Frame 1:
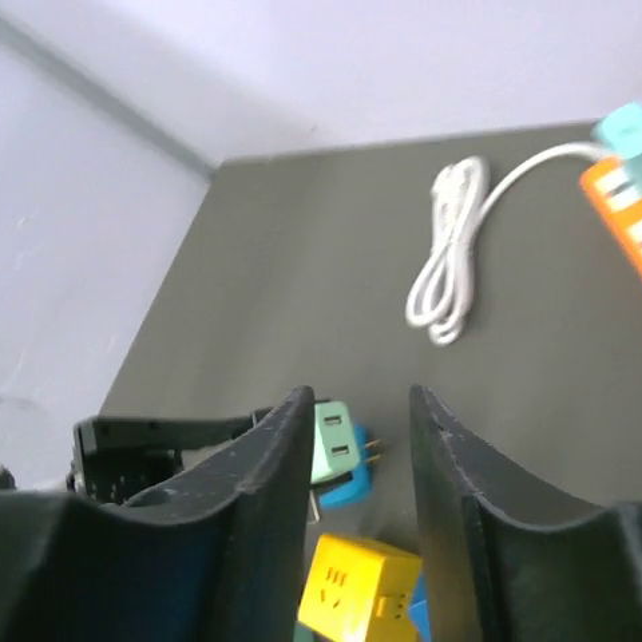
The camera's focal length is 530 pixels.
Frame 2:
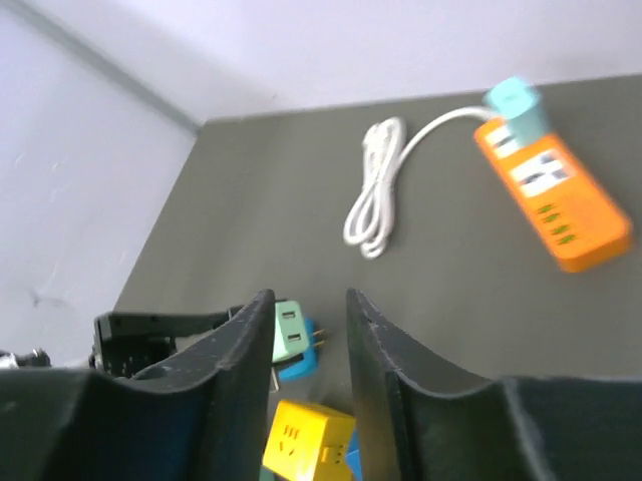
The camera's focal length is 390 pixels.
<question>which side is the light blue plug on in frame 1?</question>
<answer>right</answer>
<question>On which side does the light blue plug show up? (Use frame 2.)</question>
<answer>right</answer>
